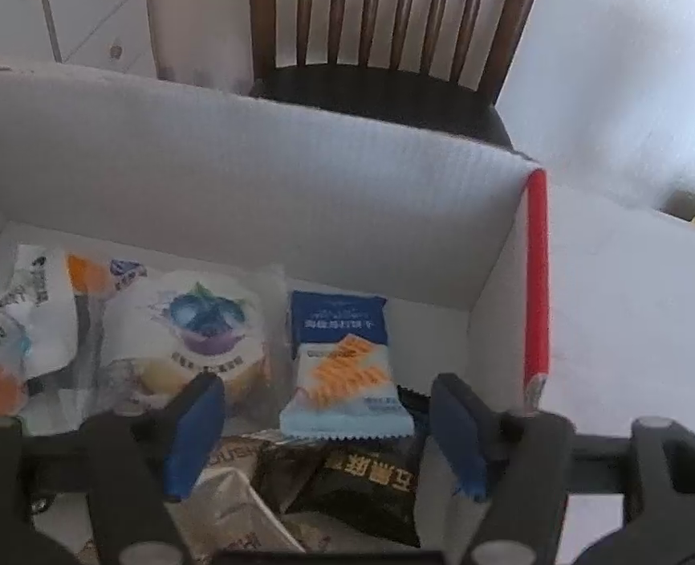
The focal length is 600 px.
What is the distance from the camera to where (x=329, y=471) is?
0.225m

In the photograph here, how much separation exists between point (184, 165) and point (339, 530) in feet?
0.555

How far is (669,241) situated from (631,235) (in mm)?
31

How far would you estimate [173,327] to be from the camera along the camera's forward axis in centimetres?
22.9

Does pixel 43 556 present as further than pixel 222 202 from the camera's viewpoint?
No

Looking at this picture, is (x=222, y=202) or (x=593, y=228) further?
(x=593, y=228)

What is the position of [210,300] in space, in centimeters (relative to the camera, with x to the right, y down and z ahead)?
(-5.6, 0.8, 24.3)

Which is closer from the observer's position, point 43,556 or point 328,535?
point 43,556

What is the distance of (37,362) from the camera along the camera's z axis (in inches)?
7.81

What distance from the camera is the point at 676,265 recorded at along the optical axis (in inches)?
13.60

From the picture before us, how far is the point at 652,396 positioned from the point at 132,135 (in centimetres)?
29.3

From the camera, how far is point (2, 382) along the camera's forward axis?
20.7cm

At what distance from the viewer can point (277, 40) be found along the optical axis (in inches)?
36.56

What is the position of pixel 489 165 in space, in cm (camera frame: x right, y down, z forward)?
(5.5, -4.5, 22.5)

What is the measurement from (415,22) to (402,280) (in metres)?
0.745

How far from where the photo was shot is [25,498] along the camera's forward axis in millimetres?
68

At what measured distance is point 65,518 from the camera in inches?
8.46
